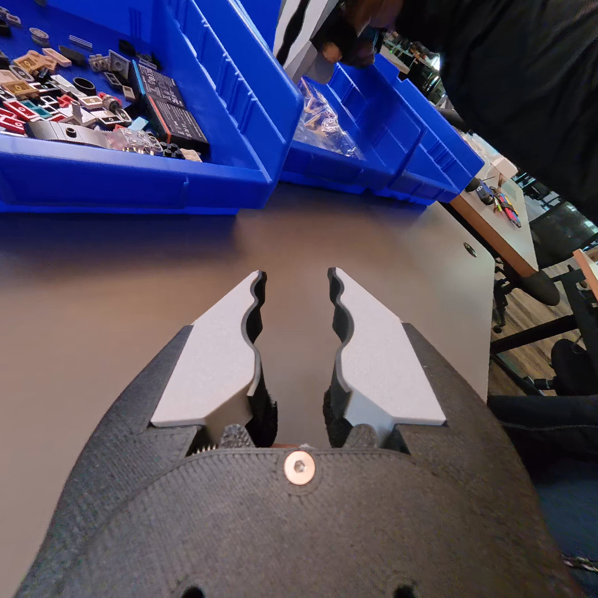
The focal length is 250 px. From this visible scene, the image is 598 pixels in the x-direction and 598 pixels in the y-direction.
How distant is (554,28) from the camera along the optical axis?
0.215 meters

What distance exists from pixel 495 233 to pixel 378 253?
0.577 meters

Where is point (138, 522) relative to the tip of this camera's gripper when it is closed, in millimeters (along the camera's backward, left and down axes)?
(109, 28, 55)

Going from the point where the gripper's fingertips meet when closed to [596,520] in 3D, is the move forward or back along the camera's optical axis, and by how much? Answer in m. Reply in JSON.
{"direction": "forward", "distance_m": 0.040}

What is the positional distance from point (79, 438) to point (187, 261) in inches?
4.46

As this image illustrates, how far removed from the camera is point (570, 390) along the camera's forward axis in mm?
1235

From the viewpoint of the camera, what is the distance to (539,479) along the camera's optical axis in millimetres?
243

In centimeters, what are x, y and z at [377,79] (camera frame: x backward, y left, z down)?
(-32.7, -10.2, -28.6)

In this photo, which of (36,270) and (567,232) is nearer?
(36,270)

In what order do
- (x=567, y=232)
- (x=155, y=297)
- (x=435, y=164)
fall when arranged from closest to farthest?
(x=155, y=297)
(x=435, y=164)
(x=567, y=232)

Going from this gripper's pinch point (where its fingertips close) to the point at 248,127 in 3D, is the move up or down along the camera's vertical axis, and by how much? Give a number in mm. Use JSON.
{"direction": "up", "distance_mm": 115}

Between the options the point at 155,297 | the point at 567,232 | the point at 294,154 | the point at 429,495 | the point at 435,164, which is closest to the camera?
the point at 429,495

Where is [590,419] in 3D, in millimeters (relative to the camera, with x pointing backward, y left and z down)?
(-221, -257, 106)

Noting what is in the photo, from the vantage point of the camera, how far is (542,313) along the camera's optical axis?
9.471 feet

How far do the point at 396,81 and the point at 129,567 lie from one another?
2.330 ft

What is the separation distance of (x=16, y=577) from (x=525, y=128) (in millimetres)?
468

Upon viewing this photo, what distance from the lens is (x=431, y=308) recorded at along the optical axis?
305 mm

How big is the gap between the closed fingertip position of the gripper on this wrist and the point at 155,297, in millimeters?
90

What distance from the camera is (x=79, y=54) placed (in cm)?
21.3

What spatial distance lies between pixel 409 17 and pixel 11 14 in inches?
14.53

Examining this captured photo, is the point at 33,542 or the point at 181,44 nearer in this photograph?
the point at 33,542

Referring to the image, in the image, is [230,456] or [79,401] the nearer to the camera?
[230,456]

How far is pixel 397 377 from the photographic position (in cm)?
7.3

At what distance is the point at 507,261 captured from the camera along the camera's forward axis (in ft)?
2.285

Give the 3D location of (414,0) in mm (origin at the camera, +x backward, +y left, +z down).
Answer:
(-254, -117, -303)

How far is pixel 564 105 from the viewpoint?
0.762ft

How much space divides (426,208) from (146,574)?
0.557 m
